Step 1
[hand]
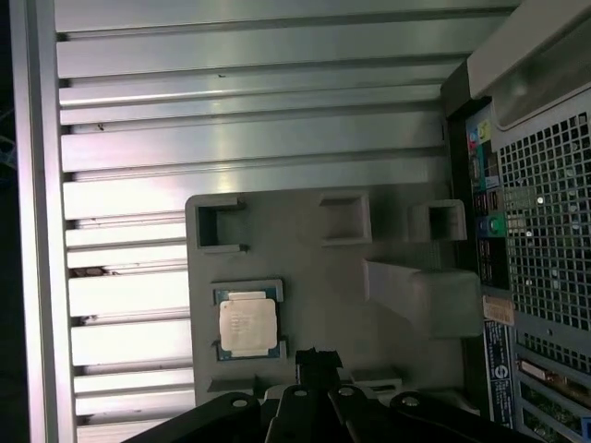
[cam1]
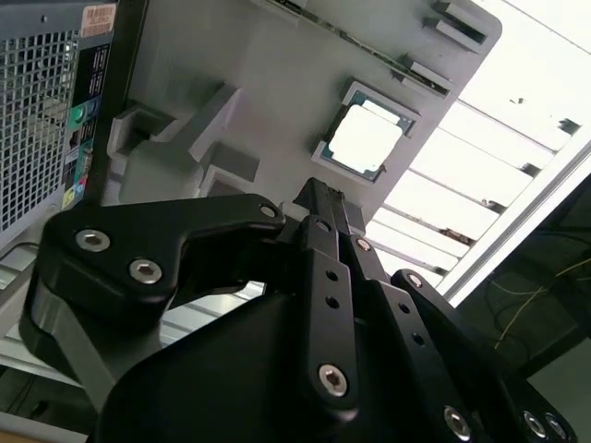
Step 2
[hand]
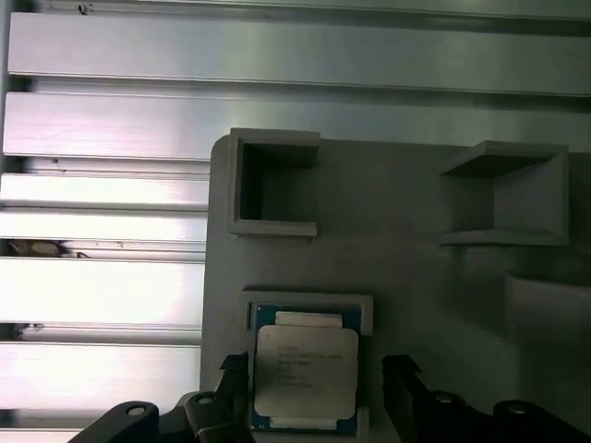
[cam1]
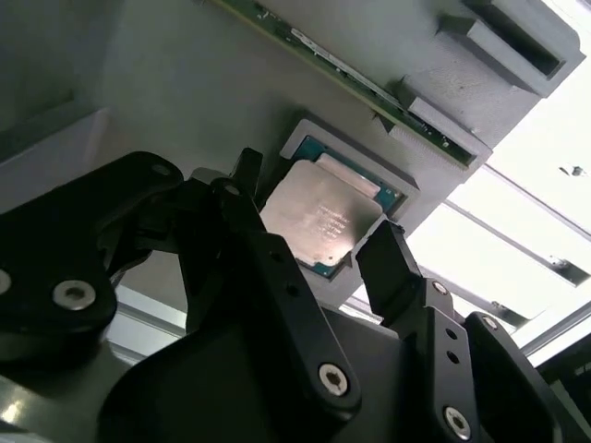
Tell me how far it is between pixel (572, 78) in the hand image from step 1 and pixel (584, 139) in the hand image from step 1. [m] Straight line: 0.032 m.
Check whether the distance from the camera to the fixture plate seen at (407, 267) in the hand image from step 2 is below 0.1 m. no
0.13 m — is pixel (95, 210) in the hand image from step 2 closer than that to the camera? no
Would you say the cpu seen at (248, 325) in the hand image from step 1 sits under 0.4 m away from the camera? yes
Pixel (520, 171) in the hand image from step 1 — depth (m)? Somewhere near 0.229 m.
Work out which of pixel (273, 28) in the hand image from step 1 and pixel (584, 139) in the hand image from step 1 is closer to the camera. Pixel (584, 139) in the hand image from step 1 sits closer.
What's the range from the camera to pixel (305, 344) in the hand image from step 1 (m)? 0.292 m, roughly.
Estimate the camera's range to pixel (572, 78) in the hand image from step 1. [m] Maybe 0.182 m.
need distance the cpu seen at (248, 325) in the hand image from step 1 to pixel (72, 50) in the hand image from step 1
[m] Around 0.270 m, point to point.
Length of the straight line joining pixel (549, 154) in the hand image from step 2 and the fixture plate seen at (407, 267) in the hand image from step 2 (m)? Approximately 0.072 m.
